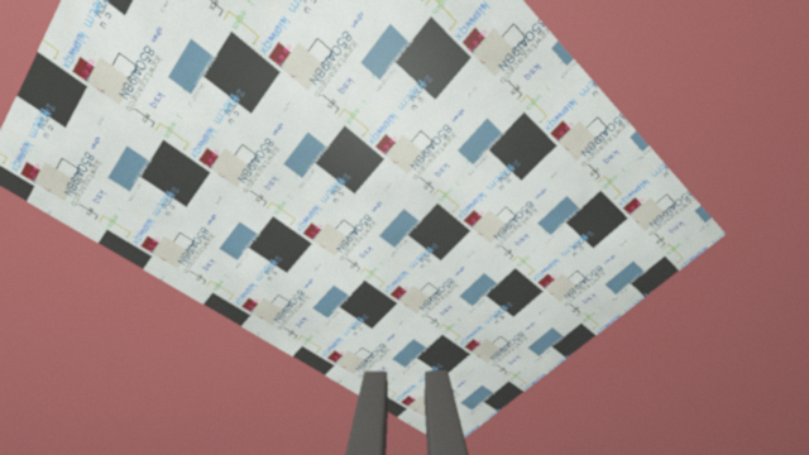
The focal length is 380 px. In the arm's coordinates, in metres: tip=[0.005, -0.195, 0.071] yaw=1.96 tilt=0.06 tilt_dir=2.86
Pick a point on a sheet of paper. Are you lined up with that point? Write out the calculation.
Sheet of paper: pixel (357, 181)
Where the gripper would land: (396, 224)
Error right in the picture: about -0.019 m
Error up in the picture: about 0.023 m
Picture right, in the arm's axes = (cos(yaw), sin(yaw)) = (cos(1.96), sin(1.96)) = (-0.379, 0.925)
Picture up, in the arm's axes = (-sin(yaw), cos(yaw)) = (-0.925, -0.379)
Move = error right * picture right + error up * picture up = -0.019 * (-0.379, 0.925) + 0.023 * (-0.925, -0.379) = (-0.014, -0.026) m
Goal = tip + move = (0.005, -0.195) + (-0.014, -0.026) = (-0.009, -0.221) m
Length of the move = sqrt((-0.014)^2 + (-0.026)^2) = 0.030 m
Lined up (within 0.02 m)? 0.030 >= 0.02, so no
